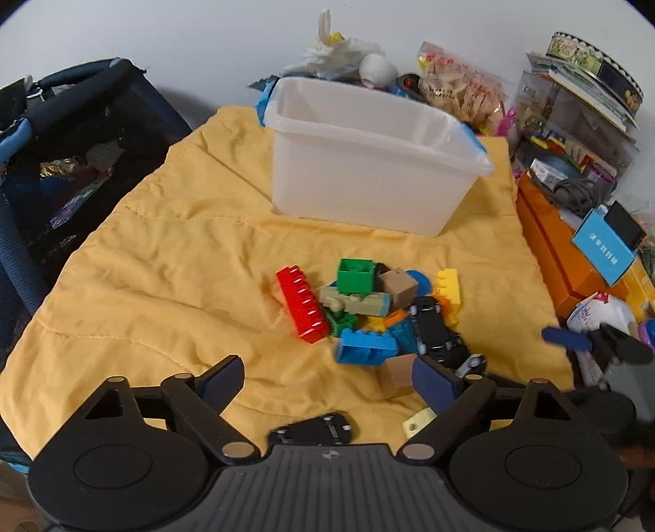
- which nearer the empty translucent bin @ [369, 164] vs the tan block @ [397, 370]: the tan block
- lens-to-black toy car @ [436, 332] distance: 25.6cm
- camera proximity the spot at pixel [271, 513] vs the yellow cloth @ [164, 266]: the spot at pixel [271, 513]
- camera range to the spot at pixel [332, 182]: 31.9cm
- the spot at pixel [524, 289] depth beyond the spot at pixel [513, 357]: 7.2cm
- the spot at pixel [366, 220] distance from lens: 36.8cm
